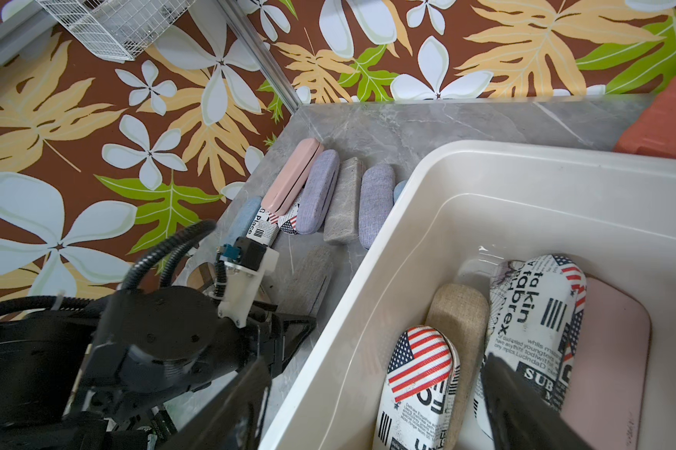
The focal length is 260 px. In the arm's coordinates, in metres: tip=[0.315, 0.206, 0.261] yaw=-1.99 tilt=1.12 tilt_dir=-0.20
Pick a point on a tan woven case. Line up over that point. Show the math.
Tan woven case: pixel (455, 310)
Going straight down, the gripper lands at: (446, 404)
Gap right in the image: about 0.018 m
Gap up in the image: about 0.082 m
Image right, in the arm's axes = (cos(yaw), sin(yaw)) = (cos(-1.99), sin(-1.99)) = (-0.407, -0.913)
Image up, in the arm's axes = (-sin(yaw), cos(yaw)) = (0.913, -0.407)
Move = gap right * image right + gap up * image up = 0.018 * (-0.407, -0.913) + 0.082 * (0.913, -0.407) = (0.068, -0.050) m
Goal = tip + move = (0.315, 0.206) + (0.068, -0.050) = (0.383, 0.156) m
Distance to move = sqrt(0.068^2 + (-0.050)^2) = 0.084 m
Lined up already (within 0.02 m)? 0.084 >= 0.02, so no
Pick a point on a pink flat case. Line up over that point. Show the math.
Pink flat case: pixel (605, 358)
Going straight down, the gripper lands at: (446, 404)
Gap right in the image: about 0.134 m
Gap up in the image: about 0.031 m
Image right, in the arm's axes = (cos(yaw), sin(yaw)) = (cos(-1.99), sin(-1.99)) = (-0.407, -0.913)
Image up, in the arm's axes = (-sin(yaw), cos(yaw)) = (0.913, -0.407)
Move = gap right * image right + gap up * image up = 0.134 * (-0.407, -0.913) + 0.031 * (0.913, -0.407) = (-0.026, -0.135) m
Goal = tip + move = (0.315, 0.206) + (-0.026, -0.135) = (0.289, 0.071) m
Distance to move = sqrt((-0.026)^2 + (-0.135)^2) = 0.137 m
Lined up already (within 0.02 m)? 0.137 >= 0.02, so no
